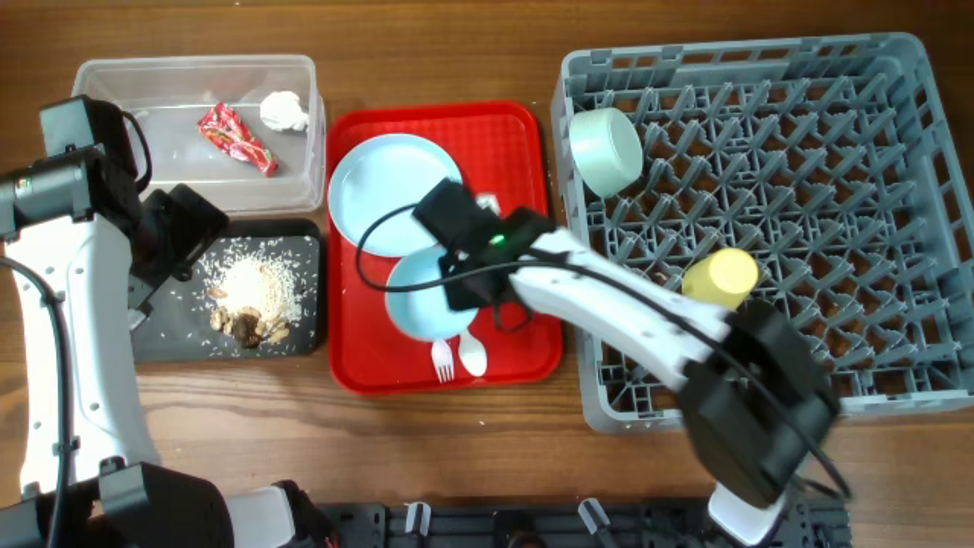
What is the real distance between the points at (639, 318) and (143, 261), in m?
0.418
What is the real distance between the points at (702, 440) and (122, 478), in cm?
35.8
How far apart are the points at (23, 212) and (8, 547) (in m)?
0.213
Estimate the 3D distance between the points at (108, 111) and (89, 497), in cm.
31.8
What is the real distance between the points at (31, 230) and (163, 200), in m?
0.207
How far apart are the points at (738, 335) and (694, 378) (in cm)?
5.9
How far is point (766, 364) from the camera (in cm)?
50.4
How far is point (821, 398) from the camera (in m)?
0.479
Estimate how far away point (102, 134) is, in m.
0.561
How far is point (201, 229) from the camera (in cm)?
65.9
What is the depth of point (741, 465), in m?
0.452
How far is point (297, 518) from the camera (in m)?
0.697
